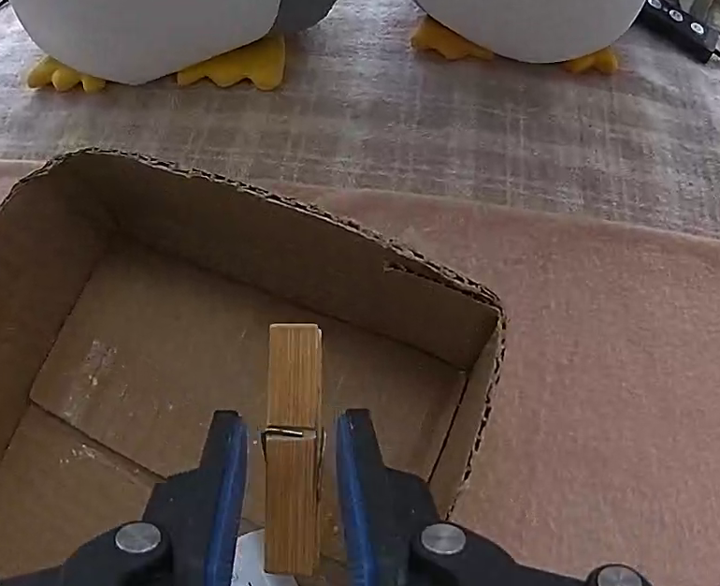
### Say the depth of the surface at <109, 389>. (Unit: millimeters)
204 mm.

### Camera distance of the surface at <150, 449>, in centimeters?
19 cm.

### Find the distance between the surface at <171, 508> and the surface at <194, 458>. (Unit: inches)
5 in.

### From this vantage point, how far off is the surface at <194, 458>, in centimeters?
19 cm.

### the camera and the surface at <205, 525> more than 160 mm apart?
No.

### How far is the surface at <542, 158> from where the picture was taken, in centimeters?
24 cm.

